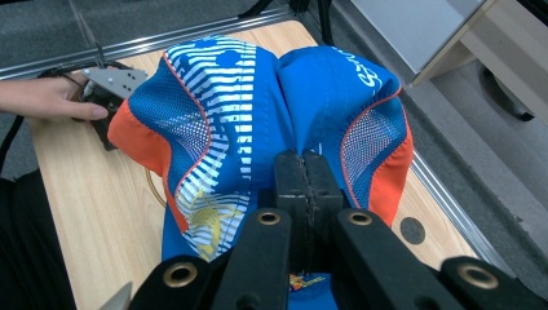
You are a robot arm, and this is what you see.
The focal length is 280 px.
- Estimate, in the real 3D scene, the distance from the point at x=18, y=217 to the point at x=191, y=289. Measure in mm. Return JSON.
- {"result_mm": 551}
- Tell me the distance between the point at x=31, y=226 and the point at x=505, y=194. Measure in mm. Return JSON.
- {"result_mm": 1718}
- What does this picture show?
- A black gripper is over a blue fabric item with orange and mesh panels on a light wooden table, while a person's hand holds a device at the left.
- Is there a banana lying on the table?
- No, there is no banana on the table.
- the point at x=490, y=63 or the point seen at x=259, y=110 nearer to camera
Return JSON.
- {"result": "point seen at x=259, y=110"}
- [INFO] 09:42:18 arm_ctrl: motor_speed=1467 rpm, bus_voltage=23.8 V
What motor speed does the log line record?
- 1467 rpm
- Measure the point at x=204, y=107 to the point seen at x=259, y=110, straight line. Measure in mm. Return JSON.
- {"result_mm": 23}
